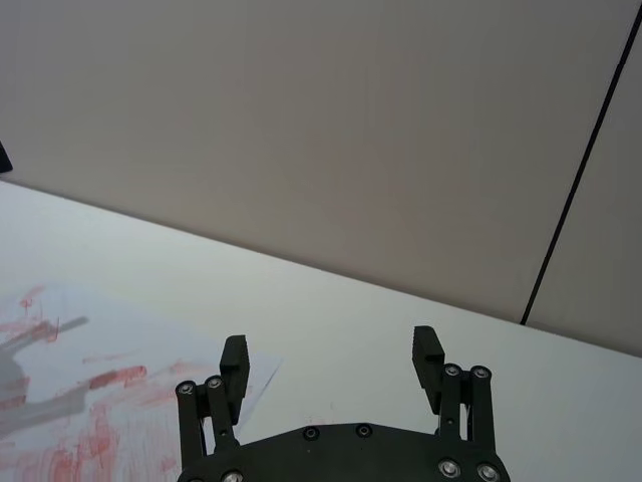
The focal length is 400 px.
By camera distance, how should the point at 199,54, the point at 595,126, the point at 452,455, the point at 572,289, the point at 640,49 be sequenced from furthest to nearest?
1. the point at 199,54
2. the point at 572,289
3. the point at 595,126
4. the point at 640,49
5. the point at 452,455

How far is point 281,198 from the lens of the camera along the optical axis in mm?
447

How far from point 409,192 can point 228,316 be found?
8.50 inches

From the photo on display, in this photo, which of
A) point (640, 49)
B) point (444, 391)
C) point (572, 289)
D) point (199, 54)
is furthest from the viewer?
point (199, 54)

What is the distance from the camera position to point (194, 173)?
0.48m

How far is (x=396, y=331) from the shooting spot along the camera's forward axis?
1.253 feet

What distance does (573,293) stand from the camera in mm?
360

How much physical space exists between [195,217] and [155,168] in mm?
78

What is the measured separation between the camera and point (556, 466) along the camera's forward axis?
274 millimetres

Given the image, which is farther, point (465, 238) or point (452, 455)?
point (465, 238)

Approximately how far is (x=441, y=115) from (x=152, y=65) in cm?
31.3

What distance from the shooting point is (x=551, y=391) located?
1.076 ft

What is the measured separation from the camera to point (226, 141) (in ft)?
1.44

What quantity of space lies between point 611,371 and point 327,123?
1.114 feet

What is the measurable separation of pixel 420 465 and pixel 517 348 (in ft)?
1.02

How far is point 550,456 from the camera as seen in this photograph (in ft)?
0.92

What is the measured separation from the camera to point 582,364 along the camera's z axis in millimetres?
350

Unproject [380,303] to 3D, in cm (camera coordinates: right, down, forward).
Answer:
(6.6, 6.5, 41.4)

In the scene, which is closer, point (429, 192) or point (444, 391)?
point (444, 391)

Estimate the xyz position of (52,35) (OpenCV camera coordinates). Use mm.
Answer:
(-315, -245, 465)

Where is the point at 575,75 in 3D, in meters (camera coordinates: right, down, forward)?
(0.187, -0.120, 0.284)

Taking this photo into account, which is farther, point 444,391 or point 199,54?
point 199,54

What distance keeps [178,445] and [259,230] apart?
26.2cm
